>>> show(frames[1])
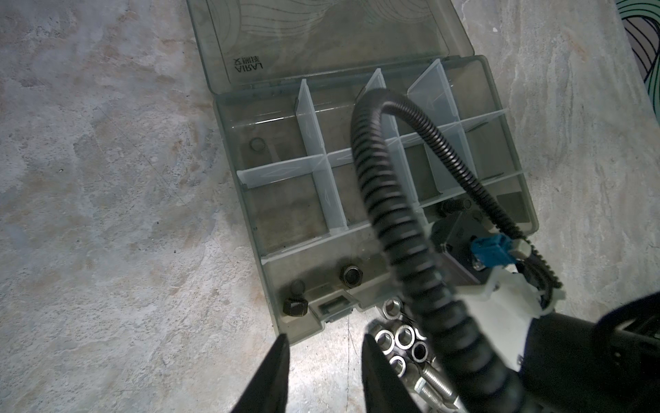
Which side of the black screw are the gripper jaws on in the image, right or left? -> right
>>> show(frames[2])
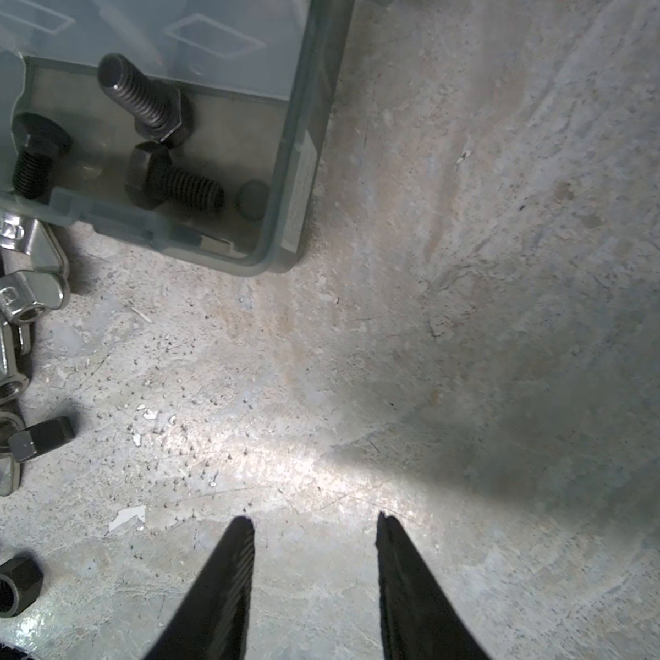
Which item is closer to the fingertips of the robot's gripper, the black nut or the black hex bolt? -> the black hex bolt
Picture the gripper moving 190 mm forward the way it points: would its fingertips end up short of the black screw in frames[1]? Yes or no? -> no
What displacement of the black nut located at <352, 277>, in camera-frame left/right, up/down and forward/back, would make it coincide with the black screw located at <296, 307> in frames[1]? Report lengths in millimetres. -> left: 55 mm; down: 17 mm; back: 30 mm
